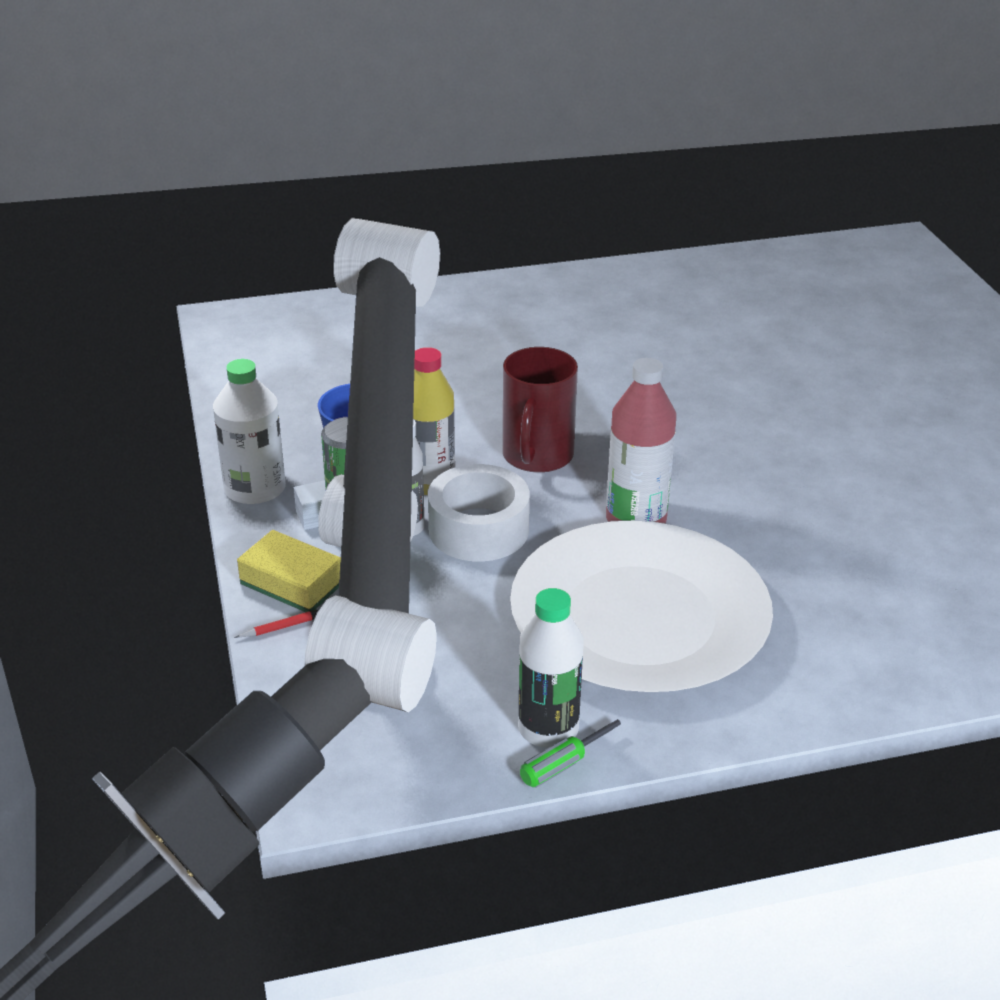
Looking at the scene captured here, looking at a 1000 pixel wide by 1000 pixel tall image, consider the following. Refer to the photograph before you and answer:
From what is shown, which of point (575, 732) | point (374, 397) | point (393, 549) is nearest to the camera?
point (393, 549)

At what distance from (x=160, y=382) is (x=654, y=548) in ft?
6.977

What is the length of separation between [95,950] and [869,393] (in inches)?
53.33

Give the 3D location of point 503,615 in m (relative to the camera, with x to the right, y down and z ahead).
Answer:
(0.003, 0.114, 1.432)

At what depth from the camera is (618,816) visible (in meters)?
2.340

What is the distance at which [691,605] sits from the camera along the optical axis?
1440 millimetres

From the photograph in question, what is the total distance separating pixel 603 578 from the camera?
1.472 m

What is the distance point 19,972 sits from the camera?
852 mm

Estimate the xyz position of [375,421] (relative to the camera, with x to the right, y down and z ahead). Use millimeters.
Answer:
(-90, -57, 1050)

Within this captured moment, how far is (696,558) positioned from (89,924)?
0.782m

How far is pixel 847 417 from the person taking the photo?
1.720 meters

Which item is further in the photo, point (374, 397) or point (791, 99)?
point (791, 99)

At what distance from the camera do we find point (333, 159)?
4.262 meters

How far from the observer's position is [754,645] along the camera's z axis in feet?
4.496

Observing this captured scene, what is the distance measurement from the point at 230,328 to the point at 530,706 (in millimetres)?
819

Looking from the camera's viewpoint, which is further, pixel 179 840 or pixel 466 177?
pixel 466 177

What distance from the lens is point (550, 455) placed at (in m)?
1.615
